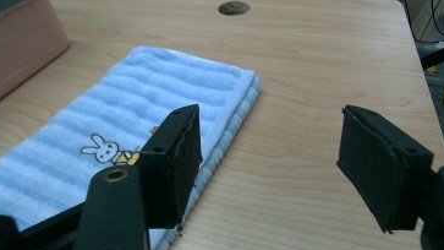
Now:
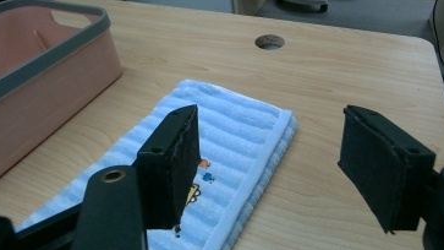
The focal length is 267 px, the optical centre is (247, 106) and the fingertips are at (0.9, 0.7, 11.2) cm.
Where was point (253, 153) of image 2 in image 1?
[212, 116]
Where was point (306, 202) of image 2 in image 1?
[271, 164]
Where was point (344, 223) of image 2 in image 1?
[312, 182]
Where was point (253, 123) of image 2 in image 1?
[212, 85]
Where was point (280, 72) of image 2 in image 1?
[245, 37]
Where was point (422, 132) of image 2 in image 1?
[393, 87]
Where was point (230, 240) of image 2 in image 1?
[186, 211]
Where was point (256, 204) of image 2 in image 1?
[214, 169]
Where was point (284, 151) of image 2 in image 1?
[246, 113]
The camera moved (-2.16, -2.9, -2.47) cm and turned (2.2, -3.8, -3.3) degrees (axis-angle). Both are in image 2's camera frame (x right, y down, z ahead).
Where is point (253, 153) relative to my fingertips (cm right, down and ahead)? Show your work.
In image 1: (212, 116)
Lens distortion: small
Without the rotation = (212, 116) rotated by (-2.2, 3.8, 3.3) degrees = (229, 125)
Parallax in y = 125 - 153 = -28 px
Pixels from centre = 125 - 106 = 19 px
Depth = (focal length * move down - pixels from centre * move ahead) / parallax = (267 * (-2.9) - 19 * (-2.47)) / (-28) = (-774.3 - (-46.93)) / (-28) = -727.37 / (-28) = 26.0 cm
Right of the camera = (x - centre x) * depth / focal length = (253 - 247) * 26.0 / 267 = 0.6 cm
Down from the camera = (y - centre y) * depth / focal length = (153 - 106) * 26.0 / 267 = 4.6 cm
From the fingertips = (right, down, depth) - fingertips = (0.6, 4.6, 26.0) - (0.9, 0.7, 11.2) = (-0.3, 3.9, 14.8) cm
Between the fingers? no
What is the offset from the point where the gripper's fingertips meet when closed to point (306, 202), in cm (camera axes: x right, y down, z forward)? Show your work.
In image 1: (271, 164)
Lens distortion: small
Without the rotation = (271, 164) rotated by (-2.2, 3.8, 3.3) degrees = (286, 177)
Parallax in y = 177 - 202 = -25 px
Pixels from centre = 177 - 106 = 71 px
Depth = (focal length * move down - pixels from centre * move ahead) / parallax = (267 * (-2.9) - 71 * (-2.47)) / (-25) = (-774.3 - (-175.37)) / (-25) = -598.93 / (-25) = 24.0 cm
Right of the camera = (x - centre x) * depth / focal length = (306 - 247) * 24.0 / 267 = 5.3 cm
Down from the camera = (y - centre y) * depth / focal length = (202 - 106) * 24.0 / 267 = 8.6 cm
From the fingertips = (right, down, depth) - fingertips = (5.3, 8.6, 24.0) - (0.9, 0.7, 11.2) = (4.4, 7.9, 12.8) cm
Between the fingers? no
